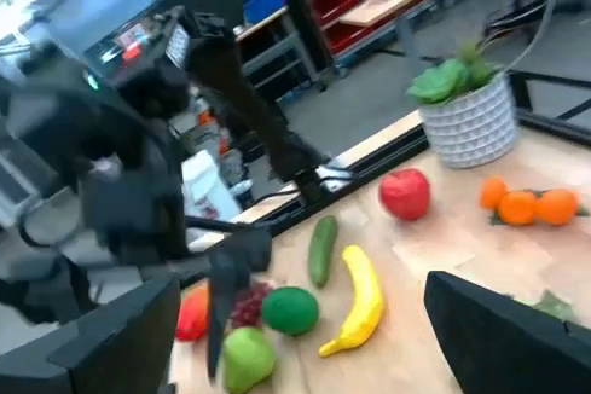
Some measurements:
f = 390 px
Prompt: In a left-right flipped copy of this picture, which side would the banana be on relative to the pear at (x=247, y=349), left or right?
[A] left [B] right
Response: A

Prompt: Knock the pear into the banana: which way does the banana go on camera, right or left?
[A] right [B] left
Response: A

